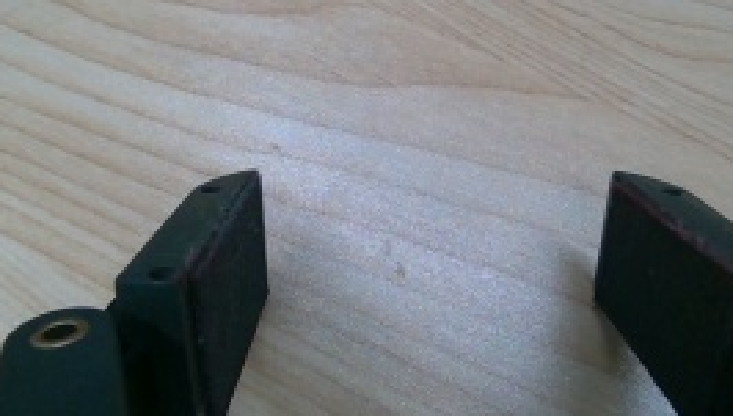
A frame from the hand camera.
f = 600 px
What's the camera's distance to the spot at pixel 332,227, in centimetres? Around 12.1 centimetres.
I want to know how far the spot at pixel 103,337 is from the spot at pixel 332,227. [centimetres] Around 6.3 centimetres.
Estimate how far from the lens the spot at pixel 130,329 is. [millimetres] Around 67 millimetres.
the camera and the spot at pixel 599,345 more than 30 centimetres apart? No.
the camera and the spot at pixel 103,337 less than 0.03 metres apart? No.
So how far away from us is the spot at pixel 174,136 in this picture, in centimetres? Around 13.1 centimetres.
